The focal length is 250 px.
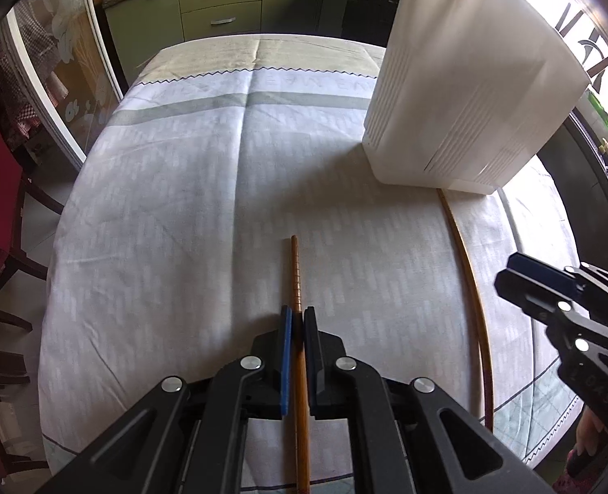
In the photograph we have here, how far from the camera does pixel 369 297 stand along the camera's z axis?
13.8cm

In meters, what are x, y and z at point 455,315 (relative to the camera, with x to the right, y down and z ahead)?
(0.101, 0.044, 0.140)

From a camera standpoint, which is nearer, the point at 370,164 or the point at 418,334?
the point at 418,334

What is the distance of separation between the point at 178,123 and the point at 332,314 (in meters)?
0.190

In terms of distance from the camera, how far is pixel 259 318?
12.7 cm

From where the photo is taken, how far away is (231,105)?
0.187 metres

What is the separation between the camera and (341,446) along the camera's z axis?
0.104 m

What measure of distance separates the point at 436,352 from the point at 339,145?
0.529ft

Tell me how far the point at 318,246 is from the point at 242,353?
0.241ft

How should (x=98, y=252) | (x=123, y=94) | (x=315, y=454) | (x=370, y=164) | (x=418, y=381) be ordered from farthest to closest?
(x=123, y=94) > (x=370, y=164) > (x=98, y=252) > (x=315, y=454) > (x=418, y=381)

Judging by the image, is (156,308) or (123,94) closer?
(156,308)

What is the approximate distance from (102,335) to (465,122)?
0.814 feet

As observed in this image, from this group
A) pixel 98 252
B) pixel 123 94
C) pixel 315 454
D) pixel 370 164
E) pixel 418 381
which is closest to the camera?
pixel 418 381

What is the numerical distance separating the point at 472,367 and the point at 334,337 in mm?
116

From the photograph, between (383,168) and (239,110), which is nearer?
(383,168)

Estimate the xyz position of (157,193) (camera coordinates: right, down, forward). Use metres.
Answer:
(-0.099, -0.037, 0.147)

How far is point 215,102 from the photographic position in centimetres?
18.8

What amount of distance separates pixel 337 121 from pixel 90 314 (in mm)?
233

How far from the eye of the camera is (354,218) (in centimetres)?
15.7

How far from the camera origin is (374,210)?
0.529ft

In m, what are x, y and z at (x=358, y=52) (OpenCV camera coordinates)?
(0.079, -0.273, 0.268)

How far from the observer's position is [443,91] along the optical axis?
9.3 cm

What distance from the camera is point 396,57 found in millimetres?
105
